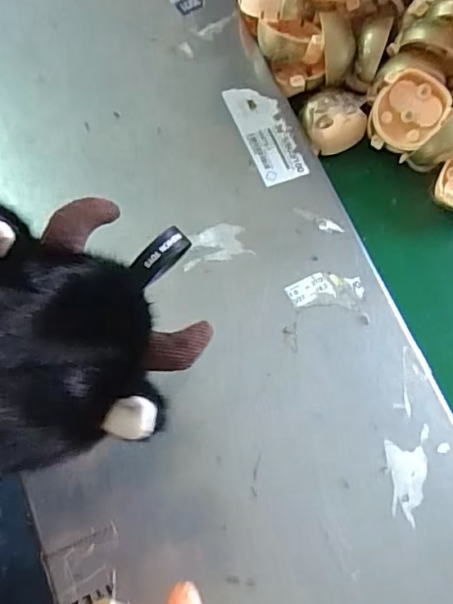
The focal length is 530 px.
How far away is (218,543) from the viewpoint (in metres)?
0.270

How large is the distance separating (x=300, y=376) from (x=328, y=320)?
0.040 metres

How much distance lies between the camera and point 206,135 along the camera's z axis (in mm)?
368

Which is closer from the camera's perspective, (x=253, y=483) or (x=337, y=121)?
(x=253, y=483)

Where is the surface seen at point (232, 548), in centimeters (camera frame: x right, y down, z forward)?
(0.3, 13.2, 27.0)

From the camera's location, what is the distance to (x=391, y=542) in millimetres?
277

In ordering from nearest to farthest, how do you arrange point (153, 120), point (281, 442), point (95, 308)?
point (95, 308), point (281, 442), point (153, 120)

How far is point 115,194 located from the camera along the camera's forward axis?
1.132 ft

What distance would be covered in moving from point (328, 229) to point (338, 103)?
0.103 meters

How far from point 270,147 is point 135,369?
22.6cm

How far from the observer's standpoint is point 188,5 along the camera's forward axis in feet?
1.340

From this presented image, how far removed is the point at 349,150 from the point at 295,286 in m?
0.130

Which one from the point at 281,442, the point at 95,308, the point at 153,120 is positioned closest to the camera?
the point at 95,308

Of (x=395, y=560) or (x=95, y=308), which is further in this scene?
(x=395, y=560)

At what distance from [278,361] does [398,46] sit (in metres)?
0.238

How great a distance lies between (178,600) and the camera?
0.154 m

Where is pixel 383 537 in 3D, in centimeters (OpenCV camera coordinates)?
(8.5, 12.8, 27.7)

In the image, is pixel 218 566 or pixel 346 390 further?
pixel 346 390

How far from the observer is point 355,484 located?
0.941 feet

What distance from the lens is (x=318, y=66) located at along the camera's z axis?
1.308ft

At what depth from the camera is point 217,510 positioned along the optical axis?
10.91 inches

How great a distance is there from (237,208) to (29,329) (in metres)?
0.210

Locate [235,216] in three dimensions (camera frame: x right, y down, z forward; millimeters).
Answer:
(6, -52, 345)
